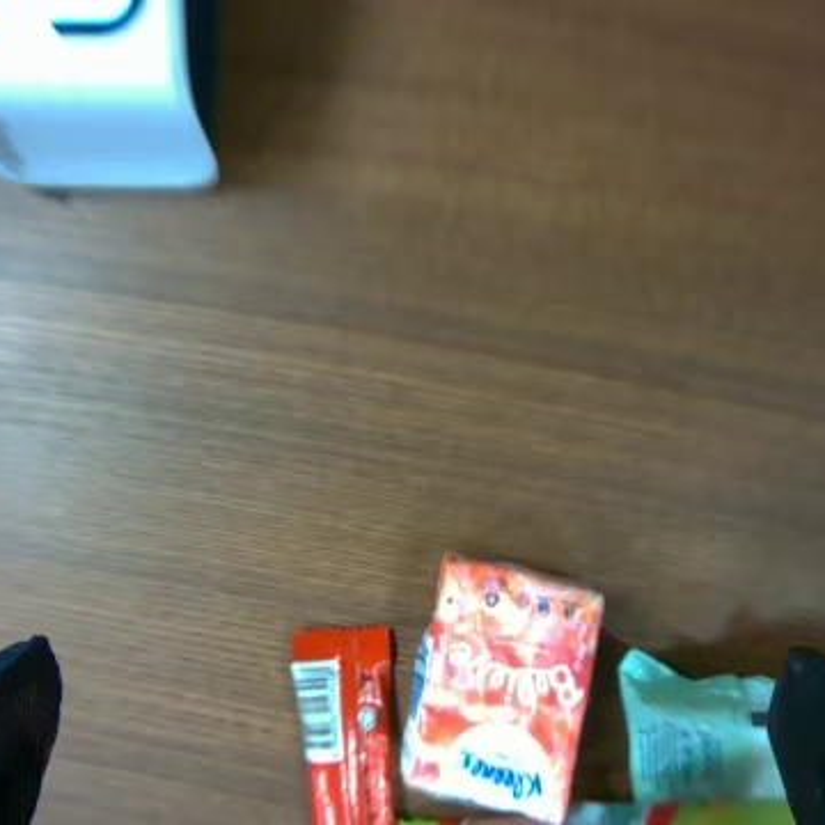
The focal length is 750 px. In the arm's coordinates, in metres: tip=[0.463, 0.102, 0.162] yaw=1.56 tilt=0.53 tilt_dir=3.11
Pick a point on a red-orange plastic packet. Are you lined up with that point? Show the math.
Red-orange plastic packet: pixel (342, 654)
Spot straight below the gripper: (412, 555)
Offset right in the picture ≈ -0.024 m
Offset up in the picture ≈ -0.033 m
Picture right, in the arm's axes = (cos(yaw), sin(yaw)) = (cos(1.56), sin(1.56)) = (0.011, 1.000)
Picture up, in the arm's axes = (-sin(yaw), cos(yaw)) = (-1.000, 0.011)
Move = offset right × picture right + offset up × picture up = -0.024 × (0.011, 1.000) + (-0.033) × (-1.000, 0.011) = (0.033, -0.024) m
Target = tip + move = (0.463, 0.102) + (0.033, -0.024) = (0.496, 0.078) m
Length of the move = √(0.033² + (-0.024)²) = 0.041 m
Lined up (within 0.02 m)? 0.041 ≥ 0.02, so no
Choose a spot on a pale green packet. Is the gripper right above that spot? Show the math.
Pale green packet: pixel (693, 718)
Spot straight below the gripper: (412, 555)
Offset right in the picture ≈ 0.090 m
Offset up in the picture ≈ -0.048 m
Picture right, in the arm's axes = (cos(yaw), sin(yaw)) = (cos(1.56), sin(1.56)) = (0.011, 1.000)
Picture up, in the arm's axes = (-sin(yaw), cos(yaw)) = (-1.000, 0.011)
Move = offset right × picture right + offset up × picture up = 0.090 × (0.011, 1.000) + (-0.048) × (-1.000, 0.011) = (0.049, 0.089) m
Target = tip + move = (0.463, 0.102) + (0.049, 0.089) = (0.512, 0.191) m
Length of the move = √(0.049² + 0.089²) = 0.102 m
Lined up (within 0.02 m)? 0.102 ≥ 0.02, so no
